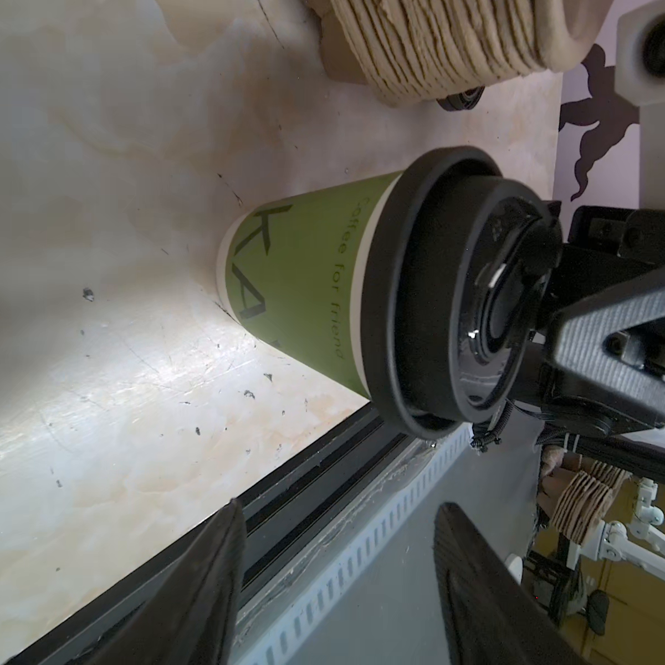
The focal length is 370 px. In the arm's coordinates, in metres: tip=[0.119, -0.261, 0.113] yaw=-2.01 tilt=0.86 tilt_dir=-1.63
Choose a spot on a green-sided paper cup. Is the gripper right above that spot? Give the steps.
Green-sided paper cup: pixel (343, 266)
Where the gripper would land: (157, 409)
Gap right in the picture: about 0.020 m
Gap up in the picture: about 0.060 m
Picture right, in the arm's axes = (cos(yaw), sin(yaw)) = (cos(-2.01), sin(-2.01)) = (-0.425, -0.905)
Picture up, in the arm's axes = (-sin(yaw), cos(yaw)) = (0.905, -0.425)
Move = gap right * picture right + gap up * picture up = 0.020 * (-0.425, -0.905) + 0.060 * (0.905, -0.425) = (0.046, -0.044) m
Target = tip + move = (0.119, -0.261) + (0.046, -0.044) = (0.165, -0.305) m
Length of the move = sqrt(0.046^2 + (-0.044)^2) = 0.064 m
Lined up (within 0.02 m)? 0.064 >= 0.02, so no
